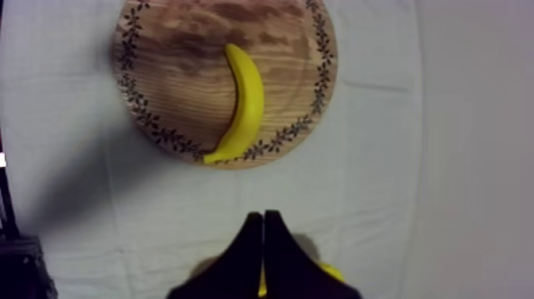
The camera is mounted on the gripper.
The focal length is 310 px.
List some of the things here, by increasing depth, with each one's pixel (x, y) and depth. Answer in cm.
1. round wooden board: [172, 72], 34.9 cm
2. yellow banana: [245, 126], 36.1 cm

